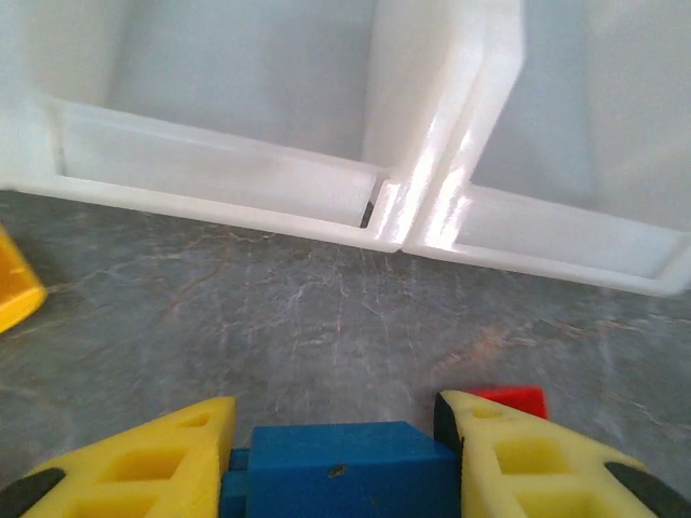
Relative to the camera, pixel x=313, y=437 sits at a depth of 8.3 cm.
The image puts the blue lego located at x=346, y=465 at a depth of 7.3 cm.
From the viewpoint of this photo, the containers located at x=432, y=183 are 12.8 cm away.
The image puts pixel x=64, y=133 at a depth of 11.2 cm.
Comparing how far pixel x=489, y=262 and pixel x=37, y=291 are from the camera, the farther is pixel x=489, y=262.
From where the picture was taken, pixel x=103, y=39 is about 14.7 cm away.
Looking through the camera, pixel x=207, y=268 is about 15.6 cm away.
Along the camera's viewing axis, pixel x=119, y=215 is 15.3 cm out.
